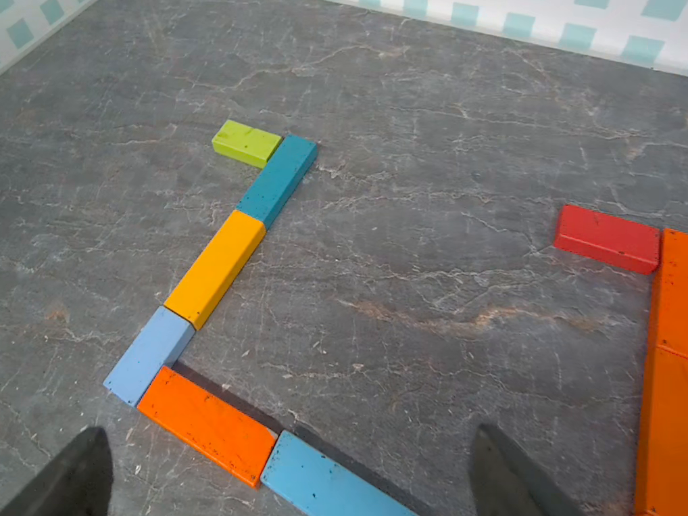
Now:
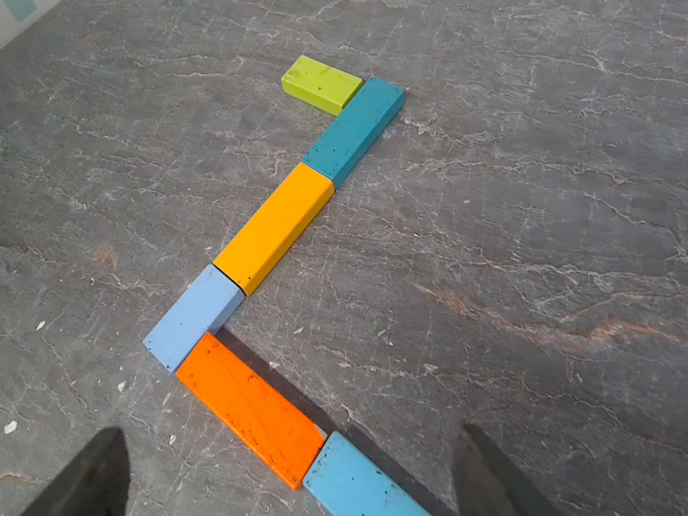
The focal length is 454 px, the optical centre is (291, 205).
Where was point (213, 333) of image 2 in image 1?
[169, 366]
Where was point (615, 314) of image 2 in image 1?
[492, 302]
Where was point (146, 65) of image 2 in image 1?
[83, 137]
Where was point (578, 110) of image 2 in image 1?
[451, 149]
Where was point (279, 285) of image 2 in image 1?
[225, 317]
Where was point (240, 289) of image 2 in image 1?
[190, 324]
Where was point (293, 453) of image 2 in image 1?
[250, 455]
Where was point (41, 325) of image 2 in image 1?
out of view
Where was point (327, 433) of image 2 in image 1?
[277, 433]
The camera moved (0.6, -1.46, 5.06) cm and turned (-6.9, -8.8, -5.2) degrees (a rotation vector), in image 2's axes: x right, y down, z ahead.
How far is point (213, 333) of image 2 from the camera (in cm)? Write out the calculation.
Match in image 1: (169, 366)
Lens distortion: small, but non-square pixels can throw off triangulation
Depth ~ 27.9 cm
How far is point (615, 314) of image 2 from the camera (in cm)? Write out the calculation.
Match in image 1: (492, 302)
Lens distortion: small, but non-square pixels can throw off triangulation
Depth ~ 24.7 cm
